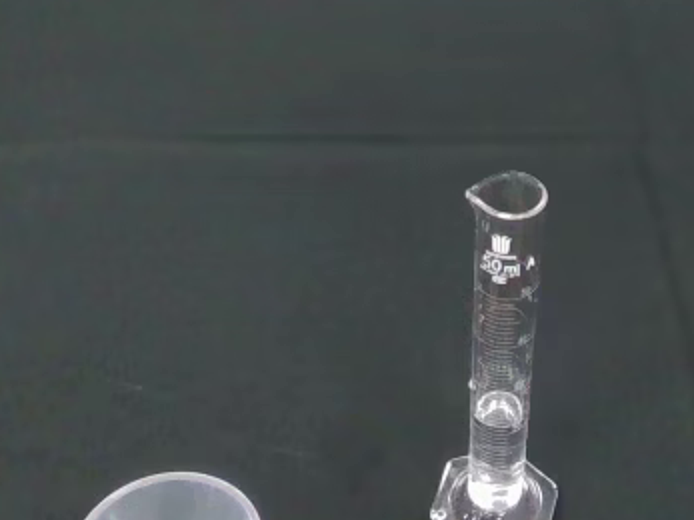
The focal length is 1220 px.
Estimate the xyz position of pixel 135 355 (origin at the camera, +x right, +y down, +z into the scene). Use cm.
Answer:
(-11.2, 5.0, 67.4)

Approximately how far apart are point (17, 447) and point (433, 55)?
1.321ft

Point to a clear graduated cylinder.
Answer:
(503, 369)

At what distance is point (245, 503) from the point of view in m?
0.445

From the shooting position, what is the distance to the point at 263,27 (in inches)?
35.48

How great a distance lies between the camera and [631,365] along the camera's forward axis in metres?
0.651

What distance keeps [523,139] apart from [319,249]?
16.6 cm

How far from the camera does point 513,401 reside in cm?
53.0

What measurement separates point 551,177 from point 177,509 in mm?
391

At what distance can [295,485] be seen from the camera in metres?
0.607

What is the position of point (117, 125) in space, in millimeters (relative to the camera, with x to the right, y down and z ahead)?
(-150, -90, 821)

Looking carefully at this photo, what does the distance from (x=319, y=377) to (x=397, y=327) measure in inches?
2.13

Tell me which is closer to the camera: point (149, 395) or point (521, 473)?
point (521, 473)

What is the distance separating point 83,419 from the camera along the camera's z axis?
2.113ft

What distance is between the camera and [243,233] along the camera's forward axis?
0.739 metres

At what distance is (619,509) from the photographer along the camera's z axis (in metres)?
0.587

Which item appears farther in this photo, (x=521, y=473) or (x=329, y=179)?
(x=329, y=179)

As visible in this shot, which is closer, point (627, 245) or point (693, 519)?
point (693, 519)
